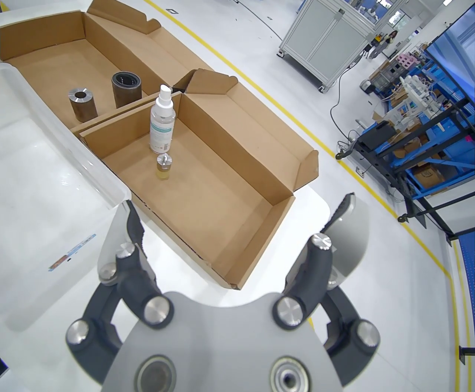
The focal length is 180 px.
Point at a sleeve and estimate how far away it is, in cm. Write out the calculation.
Location: (126, 89)
Endpoints: (112, 91), (141, 86)
Apparent span = sqrt((141 - 112)^2 + (91 - 86)^2) = 29 px
Real span ≈ 5.1 cm
Distance = focal length * real span / apparent span = 180 * 5.1 / 29 = 31.7 cm
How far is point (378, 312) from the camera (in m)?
1.20
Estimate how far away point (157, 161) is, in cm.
30.5
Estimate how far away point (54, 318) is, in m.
0.21
